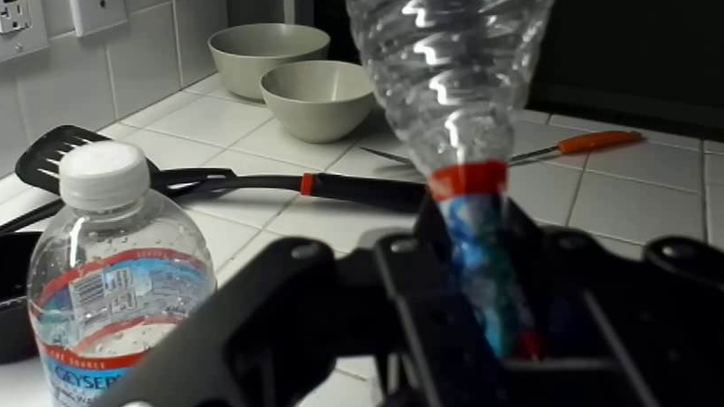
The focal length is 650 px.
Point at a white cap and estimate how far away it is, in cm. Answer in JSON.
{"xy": [104, 170], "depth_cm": 21.4}
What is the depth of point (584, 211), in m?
0.574
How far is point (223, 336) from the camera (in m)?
0.098
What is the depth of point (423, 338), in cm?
9.1
